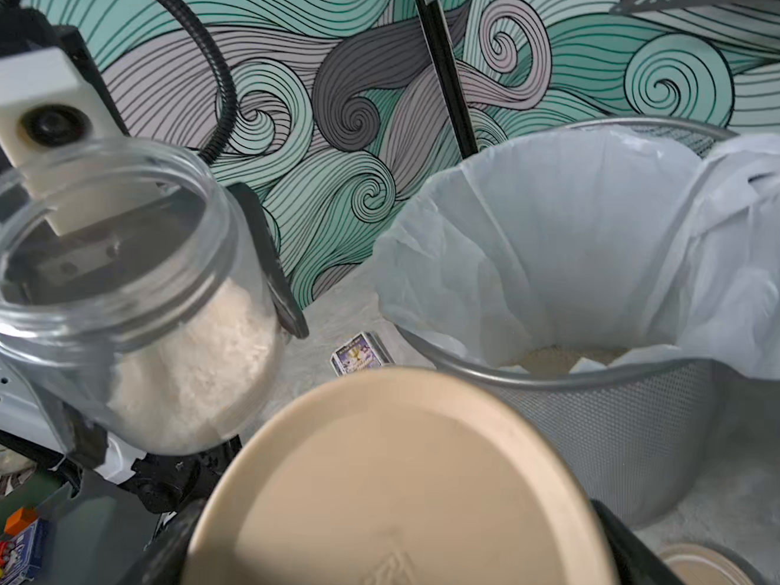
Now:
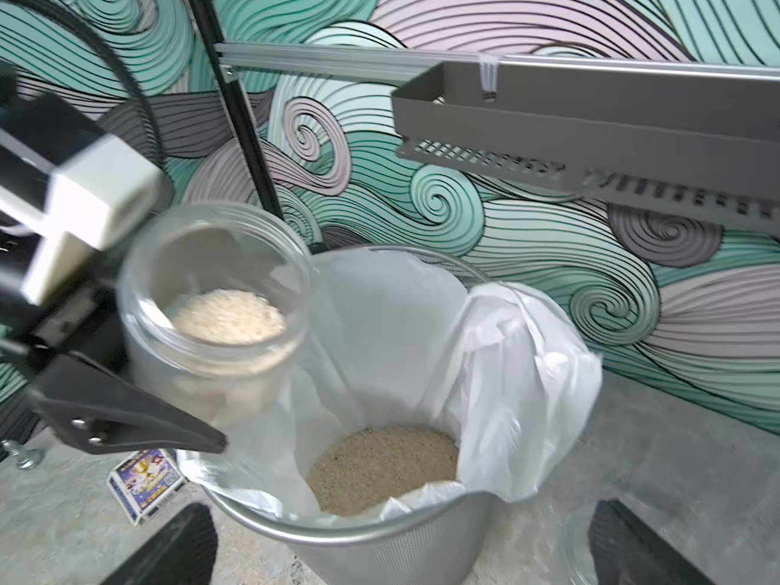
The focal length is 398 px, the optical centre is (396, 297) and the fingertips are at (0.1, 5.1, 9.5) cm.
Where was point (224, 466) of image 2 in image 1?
[415, 317]
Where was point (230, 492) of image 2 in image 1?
[420, 332]
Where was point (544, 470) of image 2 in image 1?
out of view
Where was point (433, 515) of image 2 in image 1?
[637, 374]
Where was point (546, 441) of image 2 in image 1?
out of view
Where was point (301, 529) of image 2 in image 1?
[483, 370]
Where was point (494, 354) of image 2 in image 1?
[739, 225]
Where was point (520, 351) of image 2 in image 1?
out of view
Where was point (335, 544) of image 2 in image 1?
[516, 386]
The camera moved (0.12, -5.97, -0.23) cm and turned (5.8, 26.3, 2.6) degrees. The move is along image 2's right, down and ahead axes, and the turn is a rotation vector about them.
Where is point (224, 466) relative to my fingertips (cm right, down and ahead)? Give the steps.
Same point in image 1: (415, 317)
Lens distortion: small, but non-square pixels can throw off triangulation
Depth ≈ 26.3 cm
Right of the camera ≈ -11.4 cm
Down from the camera ≈ 10.4 cm
From the fingertips = (right, down, depth) − fingertips = (-11.4, 10.4, 26.3) − (0.1, 5.1, 9.5) = (-11.5, 5.3, 16.8) cm
Between the fingers? no
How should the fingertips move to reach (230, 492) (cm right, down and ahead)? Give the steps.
Same point in image 1: (420, 332)
Lens distortion: small, but non-square pixels can throw off triangulation
Depth ≈ 24.0 cm
Right of the camera ≈ -10.1 cm
Down from the camera ≈ 11.0 cm
From the fingertips = (right, down, depth) − fingertips = (-10.1, 11.0, 24.0) − (0.1, 5.1, 9.5) = (-10.2, 5.9, 14.5) cm
Between the fingers? no
